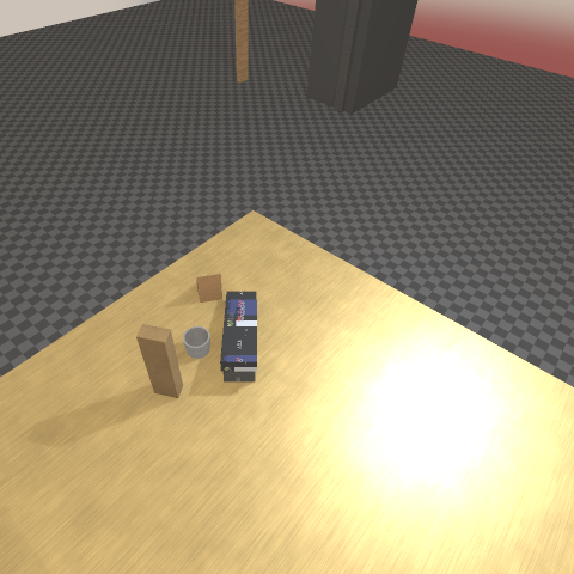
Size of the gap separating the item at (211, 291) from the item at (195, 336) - 4 in
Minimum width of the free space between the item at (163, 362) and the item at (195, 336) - 2 in
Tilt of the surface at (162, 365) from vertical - 0 deg
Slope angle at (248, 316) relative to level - 12 deg
